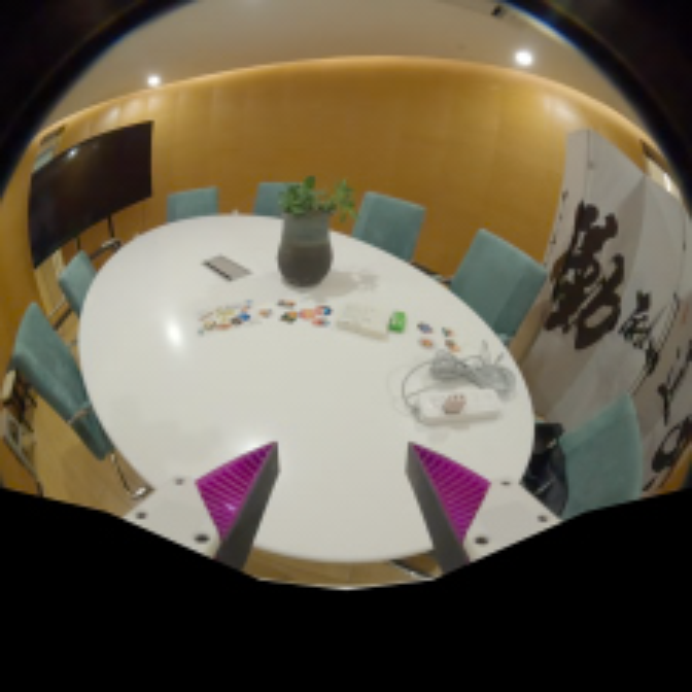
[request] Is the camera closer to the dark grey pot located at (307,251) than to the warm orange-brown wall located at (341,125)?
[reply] Yes
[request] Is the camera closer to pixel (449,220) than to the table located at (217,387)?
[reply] No
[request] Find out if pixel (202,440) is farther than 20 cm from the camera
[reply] Yes
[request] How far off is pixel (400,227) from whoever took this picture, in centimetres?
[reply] About 158.7 cm
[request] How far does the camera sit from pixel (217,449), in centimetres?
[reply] About 46.6 cm
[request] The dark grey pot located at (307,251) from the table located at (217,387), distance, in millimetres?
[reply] About 522 mm
